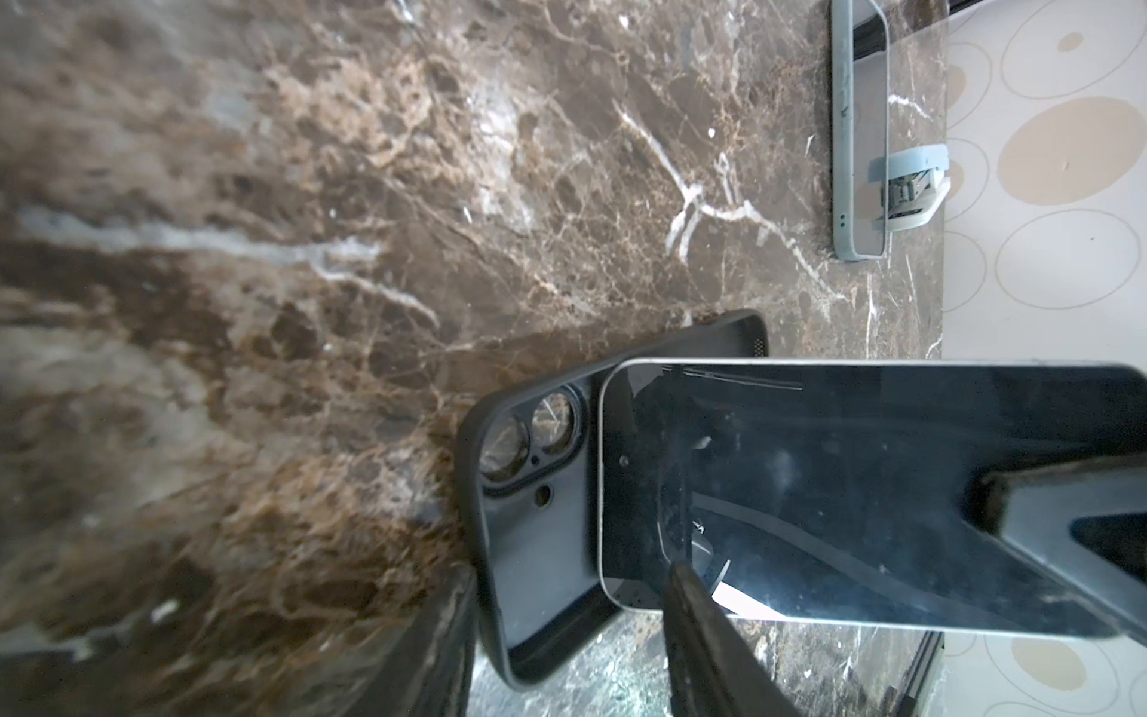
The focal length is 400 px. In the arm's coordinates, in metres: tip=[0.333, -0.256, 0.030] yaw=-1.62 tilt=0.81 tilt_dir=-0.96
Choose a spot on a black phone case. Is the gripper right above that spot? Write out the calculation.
Black phone case: at (533, 527)
Going straight down, the gripper lands at: (522, 561)
Offset right in the image ~ 0.003 m
Offset up in the image ~ 0.008 m
Image right, in the arm's axes = (cos(yaw), sin(yaw)) = (cos(-1.62), sin(-1.62)) = (-0.049, -0.999)
Image up, in the arm's axes = (-sin(yaw), cos(yaw)) = (0.999, -0.049)
Move = offset right * image right + offset up * image up = 0.003 * (-0.049, -0.999) + 0.008 * (0.999, -0.049) = (0.008, -0.003) m
New position = tip + move = (0.333, -0.256) + (0.008, -0.003) = (0.341, -0.259) m
Distance to move = sqrt(0.008**2 + (-0.003)**2) = 0.009 m
Lined up (within 0.02 m)? 0.009 < 0.02, so yes
